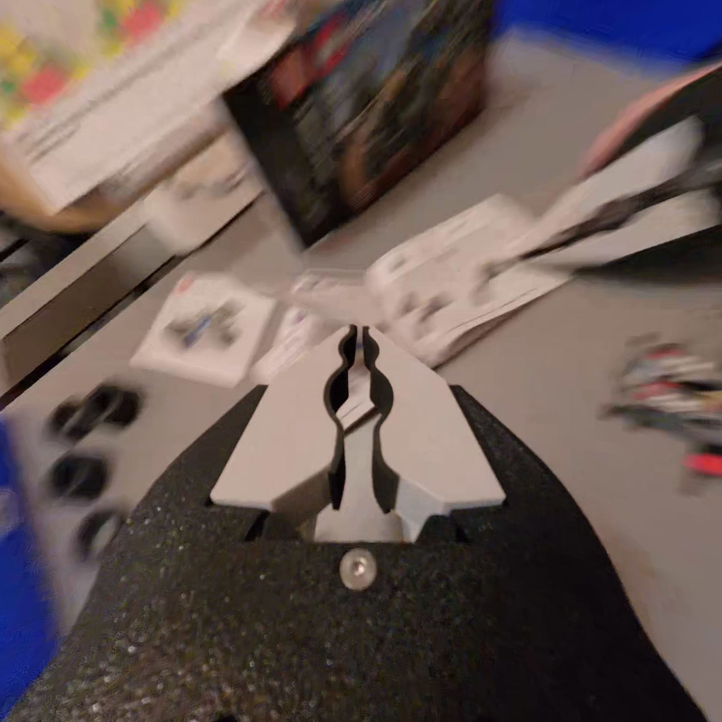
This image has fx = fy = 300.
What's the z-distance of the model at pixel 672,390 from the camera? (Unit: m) That's 0.175 m.
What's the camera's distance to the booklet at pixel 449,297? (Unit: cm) Roughly 23.5 cm from the viewpoint.
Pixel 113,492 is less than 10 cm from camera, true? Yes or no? No
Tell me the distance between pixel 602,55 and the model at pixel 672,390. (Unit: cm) 36.9 cm
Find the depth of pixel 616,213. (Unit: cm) Depth: 21.6 cm.
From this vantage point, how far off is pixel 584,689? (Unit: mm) Somewhere near 39 mm.
